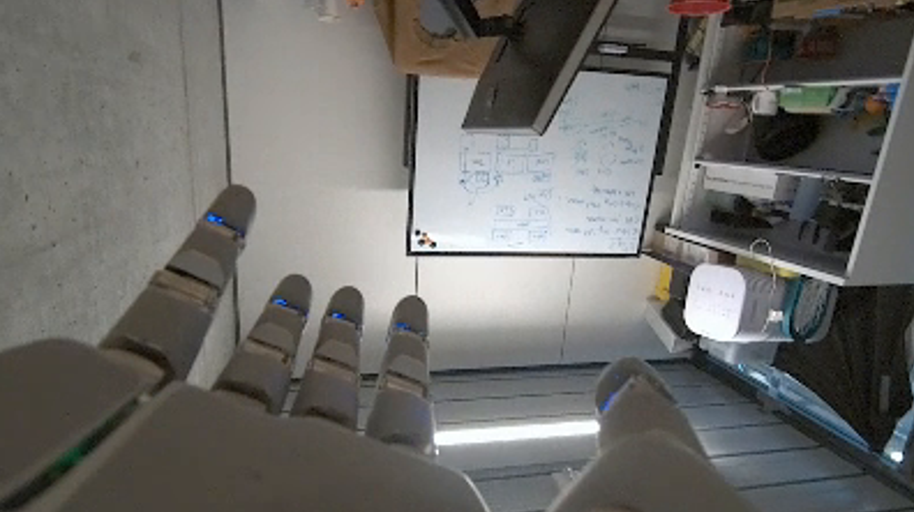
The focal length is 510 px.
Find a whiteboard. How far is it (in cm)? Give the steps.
Location: (513, 194)
Opposite edges: (414, 163), (654, 163)
Span in pixels = 654 - 414 = 240 px
Physical span ≈ 114.6 cm
Depth = focal length · physical span / span in pixels = 510 · 114.6 / 240 = 243.5 cm
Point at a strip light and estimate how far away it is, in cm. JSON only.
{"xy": [580, 427], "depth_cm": 210.5}
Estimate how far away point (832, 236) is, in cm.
201.7
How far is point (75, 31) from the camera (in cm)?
76.1
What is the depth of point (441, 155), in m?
2.213
